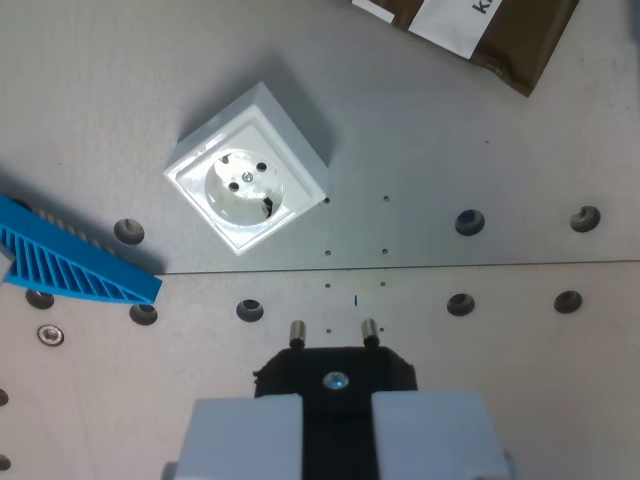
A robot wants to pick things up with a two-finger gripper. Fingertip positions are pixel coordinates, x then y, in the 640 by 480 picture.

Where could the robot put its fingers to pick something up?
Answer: [[207, 91], [301, 220]]

